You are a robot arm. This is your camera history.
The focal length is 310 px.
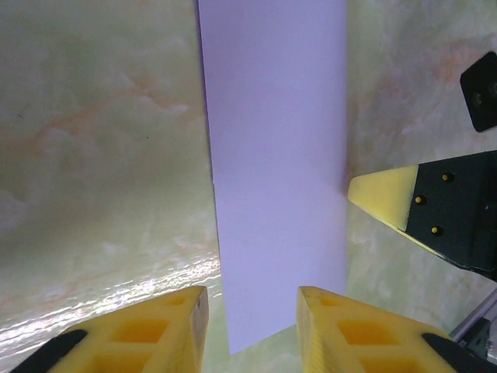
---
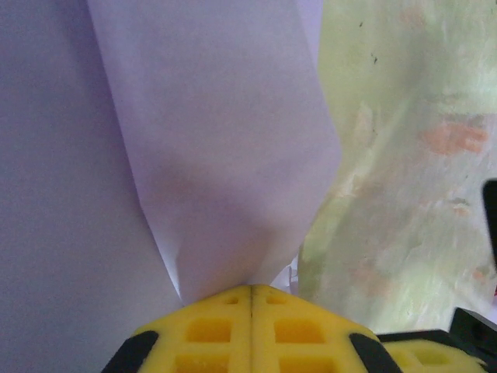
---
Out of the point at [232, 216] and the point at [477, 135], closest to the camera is the point at [232, 216].
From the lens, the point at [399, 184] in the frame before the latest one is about 16.2 cm away.
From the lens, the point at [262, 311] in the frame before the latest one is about 17.8 cm away.
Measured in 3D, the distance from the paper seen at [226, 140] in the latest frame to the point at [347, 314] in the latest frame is 11.3 cm.
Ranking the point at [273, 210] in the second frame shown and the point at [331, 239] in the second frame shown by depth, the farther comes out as the point at [331, 239] in the second frame shown.
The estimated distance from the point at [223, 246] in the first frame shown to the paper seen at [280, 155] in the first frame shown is 5.9 cm.
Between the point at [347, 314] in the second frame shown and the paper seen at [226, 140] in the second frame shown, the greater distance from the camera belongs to the point at [347, 314] in the second frame shown.
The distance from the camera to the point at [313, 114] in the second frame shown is 9.8 cm.
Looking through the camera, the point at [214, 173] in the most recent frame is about 7.8 cm away.
